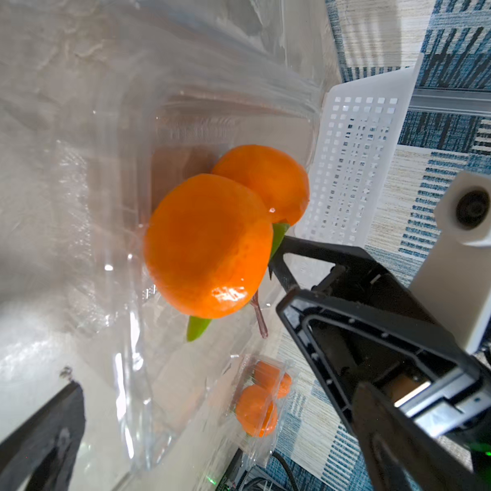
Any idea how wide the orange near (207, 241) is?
5.4 centimeters
